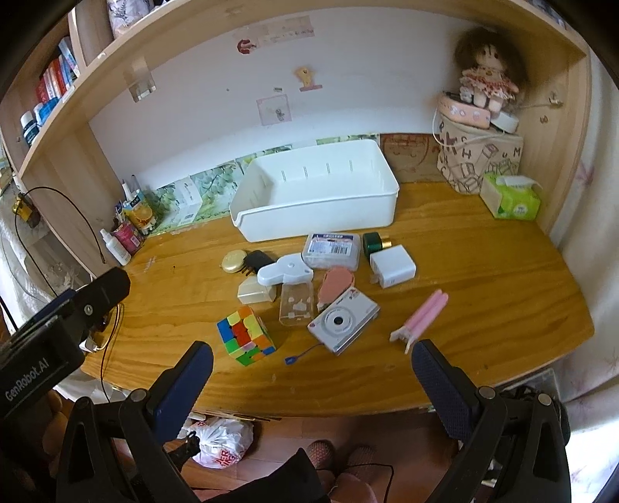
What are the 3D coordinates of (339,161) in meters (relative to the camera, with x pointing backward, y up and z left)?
(-0.553, 0.282, -0.067)

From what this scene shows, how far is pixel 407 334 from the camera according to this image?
283 millimetres

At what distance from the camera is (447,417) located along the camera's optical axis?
67mm

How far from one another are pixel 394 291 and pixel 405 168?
0.386 metres

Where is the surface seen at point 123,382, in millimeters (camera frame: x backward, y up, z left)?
(-322, -217, 375)

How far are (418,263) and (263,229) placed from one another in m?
0.284

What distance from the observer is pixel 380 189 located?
506 mm

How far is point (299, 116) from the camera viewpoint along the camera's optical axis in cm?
46.8

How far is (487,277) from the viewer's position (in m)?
0.323

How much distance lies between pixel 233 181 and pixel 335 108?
0.334 metres

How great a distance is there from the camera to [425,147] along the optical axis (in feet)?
1.678

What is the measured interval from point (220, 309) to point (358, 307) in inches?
9.17

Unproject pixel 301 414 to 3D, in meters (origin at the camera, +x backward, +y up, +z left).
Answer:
(-0.265, -0.179, 0.015)

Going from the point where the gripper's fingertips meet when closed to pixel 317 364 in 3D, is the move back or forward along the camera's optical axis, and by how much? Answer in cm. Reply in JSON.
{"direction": "forward", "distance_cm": 17.4}

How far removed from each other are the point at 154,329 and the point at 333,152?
22.35 inches

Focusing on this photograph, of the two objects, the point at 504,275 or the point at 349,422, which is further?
the point at 349,422

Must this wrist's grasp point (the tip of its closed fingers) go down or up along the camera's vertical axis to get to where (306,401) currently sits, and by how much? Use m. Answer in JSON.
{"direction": "down", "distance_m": 0.128}

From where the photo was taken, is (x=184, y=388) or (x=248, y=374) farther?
(x=248, y=374)

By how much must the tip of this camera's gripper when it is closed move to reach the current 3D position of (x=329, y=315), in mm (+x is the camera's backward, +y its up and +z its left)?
(-190, -21, -21)

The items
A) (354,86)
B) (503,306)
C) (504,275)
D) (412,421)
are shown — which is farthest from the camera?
(412,421)

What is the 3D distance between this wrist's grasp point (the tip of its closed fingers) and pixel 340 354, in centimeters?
19.5

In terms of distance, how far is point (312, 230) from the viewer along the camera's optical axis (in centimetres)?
44.1

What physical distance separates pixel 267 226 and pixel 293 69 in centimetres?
36.0

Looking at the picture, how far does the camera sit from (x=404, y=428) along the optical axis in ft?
2.544

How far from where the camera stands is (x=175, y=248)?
1.749 ft

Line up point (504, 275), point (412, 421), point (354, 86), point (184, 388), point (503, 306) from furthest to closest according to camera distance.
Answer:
1. point (412, 421)
2. point (354, 86)
3. point (504, 275)
4. point (503, 306)
5. point (184, 388)
